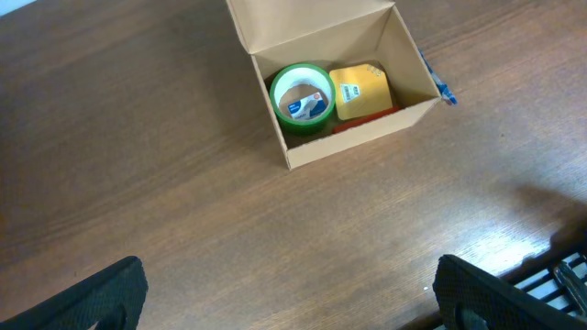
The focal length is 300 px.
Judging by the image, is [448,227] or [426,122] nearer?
[448,227]

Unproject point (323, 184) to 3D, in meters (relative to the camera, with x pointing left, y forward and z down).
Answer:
(-0.041, 0.425, 0.027)

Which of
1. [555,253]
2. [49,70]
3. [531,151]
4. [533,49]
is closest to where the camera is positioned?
[555,253]

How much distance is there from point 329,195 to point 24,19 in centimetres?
60.4

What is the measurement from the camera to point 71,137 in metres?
0.462

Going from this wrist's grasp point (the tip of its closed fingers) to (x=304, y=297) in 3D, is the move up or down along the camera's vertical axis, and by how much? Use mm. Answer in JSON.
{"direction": "down", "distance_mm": 142}

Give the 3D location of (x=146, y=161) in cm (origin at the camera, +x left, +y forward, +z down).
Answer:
(22.3, 44.7, -0.6)

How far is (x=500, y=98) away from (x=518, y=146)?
0.246 ft

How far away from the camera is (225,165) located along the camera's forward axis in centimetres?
43.9

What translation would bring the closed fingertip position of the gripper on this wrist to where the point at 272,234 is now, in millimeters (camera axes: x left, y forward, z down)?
(29, 320, 62)

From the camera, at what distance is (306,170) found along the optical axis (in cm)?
43.1

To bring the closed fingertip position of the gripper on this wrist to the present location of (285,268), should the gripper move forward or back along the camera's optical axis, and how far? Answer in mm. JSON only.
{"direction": "forward", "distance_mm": 310}

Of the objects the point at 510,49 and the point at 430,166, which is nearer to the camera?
the point at 430,166

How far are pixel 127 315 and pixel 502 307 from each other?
0.321ft

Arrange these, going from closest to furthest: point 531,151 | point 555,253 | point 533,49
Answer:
point 555,253 → point 531,151 → point 533,49

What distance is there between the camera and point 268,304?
39.7 cm

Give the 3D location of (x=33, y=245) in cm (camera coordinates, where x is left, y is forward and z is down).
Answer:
(38.1, 43.0, 11.6)

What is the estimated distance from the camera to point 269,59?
1.263 ft

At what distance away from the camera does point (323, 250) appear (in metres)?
0.407

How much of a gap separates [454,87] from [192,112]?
0.400 metres

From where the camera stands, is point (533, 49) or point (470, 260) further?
point (533, 49)

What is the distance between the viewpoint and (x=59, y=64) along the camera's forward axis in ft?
1.610

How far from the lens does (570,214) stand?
1.311 feet

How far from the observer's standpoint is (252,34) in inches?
14.17

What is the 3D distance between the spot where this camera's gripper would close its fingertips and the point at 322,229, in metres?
0.325

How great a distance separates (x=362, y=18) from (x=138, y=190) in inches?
15.43

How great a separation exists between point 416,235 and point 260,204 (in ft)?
0.723
